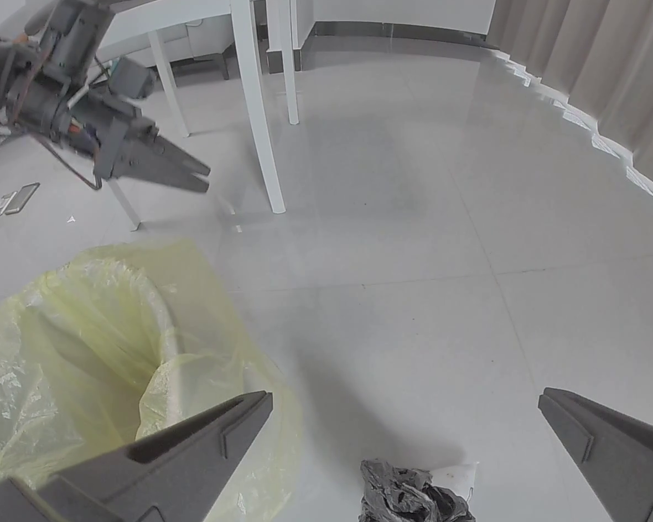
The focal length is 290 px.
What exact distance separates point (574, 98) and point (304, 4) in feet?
4.206

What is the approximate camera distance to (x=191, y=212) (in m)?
0.604

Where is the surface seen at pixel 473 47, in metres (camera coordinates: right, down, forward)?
(0.880, -1.421, 1.425)

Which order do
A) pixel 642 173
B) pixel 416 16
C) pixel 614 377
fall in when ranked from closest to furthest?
1. pixel 614 377
2. pixel 642 173
3. pixel 416 16

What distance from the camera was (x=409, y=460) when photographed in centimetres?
29.5

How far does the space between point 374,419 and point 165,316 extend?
0.275 m

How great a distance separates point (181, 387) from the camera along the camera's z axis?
155 mm

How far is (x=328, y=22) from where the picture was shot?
1.446 meters

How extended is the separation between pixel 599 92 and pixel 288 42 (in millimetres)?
1140

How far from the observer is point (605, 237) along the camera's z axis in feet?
1.450

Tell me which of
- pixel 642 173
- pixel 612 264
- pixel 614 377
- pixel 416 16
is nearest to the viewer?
pixel 614 377

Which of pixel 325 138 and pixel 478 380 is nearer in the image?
pixel 478 380

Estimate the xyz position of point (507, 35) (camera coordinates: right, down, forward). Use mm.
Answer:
(974, -1348, 1170)

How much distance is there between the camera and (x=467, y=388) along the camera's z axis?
1.092ft

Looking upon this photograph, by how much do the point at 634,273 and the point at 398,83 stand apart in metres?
1.005

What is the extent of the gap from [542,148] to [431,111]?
0.374 m

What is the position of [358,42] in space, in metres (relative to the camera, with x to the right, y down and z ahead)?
(0.119, -1.255, 1.403)

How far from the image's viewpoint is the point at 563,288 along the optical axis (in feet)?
1.286

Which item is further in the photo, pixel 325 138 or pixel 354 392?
pixel 325 138

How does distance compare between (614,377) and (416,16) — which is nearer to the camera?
(614,377)

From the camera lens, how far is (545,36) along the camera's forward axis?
858mm

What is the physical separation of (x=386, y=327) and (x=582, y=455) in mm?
357

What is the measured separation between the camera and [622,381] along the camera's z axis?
10.79 inches
